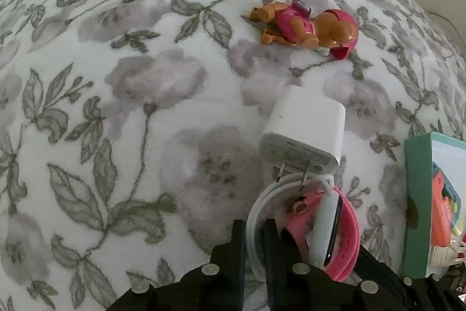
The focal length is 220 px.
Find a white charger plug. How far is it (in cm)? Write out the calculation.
Location: (301, 137)
Edges: (268, 120), (341, 151)
Size in pixels = √((341 − 268)² + (151 − 120)²) = 79 px
Real size ≈ 4.0 cm
Depth = focal length × real size ÷ size in pixels = 220 × 4.0 ÷ 79 = 11.1 cm
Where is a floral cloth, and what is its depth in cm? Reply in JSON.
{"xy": [121, 86], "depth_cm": 12.2}
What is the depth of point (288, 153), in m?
0.109
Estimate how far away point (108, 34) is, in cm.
12.3
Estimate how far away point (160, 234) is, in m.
0.118
